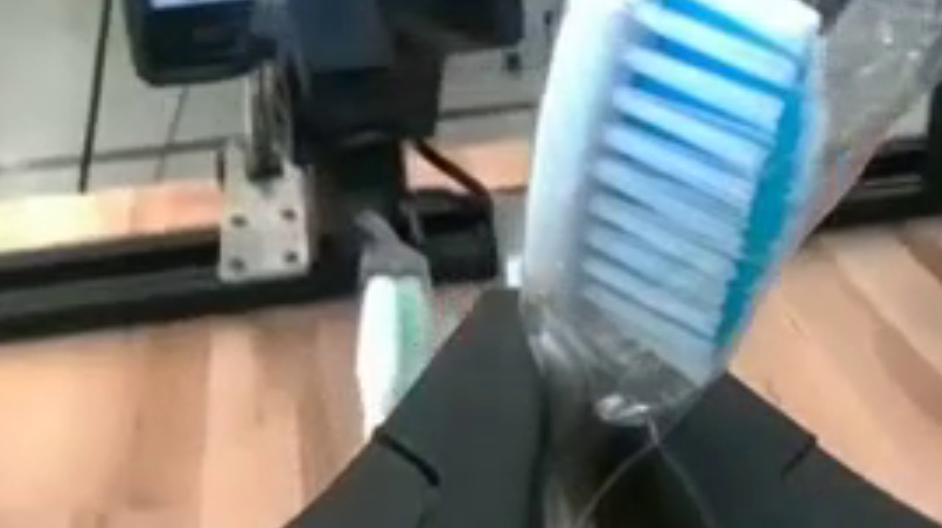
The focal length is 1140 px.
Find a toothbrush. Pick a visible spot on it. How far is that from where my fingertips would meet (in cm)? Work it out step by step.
Where the fingertips would meet: pixel (559, 346), depth: about 11.0 cm
Toothbrush: pixel (681, 106), depth: about 7.8 cm
Forward = object depth - fingertip depth = 7.8 - 11.0 = -3.2 cm
Right of the fingertips: about 0.6 cm
Down from the fingertips: about -2.2 cm
Total distance = sqrt(forward^2 + right^2 + down^2) = sqrt((-3.2)^2 + 0.6^2 + (-2.2)^2) = 3.9 cm
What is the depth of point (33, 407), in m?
0.642
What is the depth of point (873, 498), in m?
0.067
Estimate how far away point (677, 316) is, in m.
0.083
